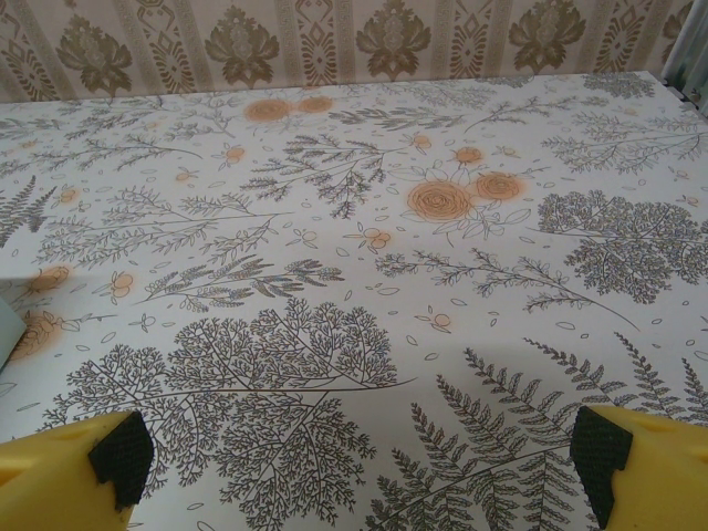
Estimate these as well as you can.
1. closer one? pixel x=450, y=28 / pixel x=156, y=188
Comparing pixel x=450, y=28 with pixel x=156, y=188, the nearer to the camera is pixel x=156, y=188.
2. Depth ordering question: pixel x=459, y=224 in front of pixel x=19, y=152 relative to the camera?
yes
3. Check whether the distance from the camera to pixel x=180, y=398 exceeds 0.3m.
no
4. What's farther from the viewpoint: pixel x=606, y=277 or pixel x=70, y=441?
Of pixel x=606, y=277 and pixel x=70, y=441, the one with the larger depth is pixel x=606, y=277.
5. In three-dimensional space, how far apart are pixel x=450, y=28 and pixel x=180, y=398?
Pixel x=180, y=398 lies at a distance from pixel x=450, y=28 of about 0.379m.
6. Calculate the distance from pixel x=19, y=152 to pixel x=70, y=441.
The segment joining pixel x=19, y=152 and pixel x=70, y=441 has a length of 0.363m.
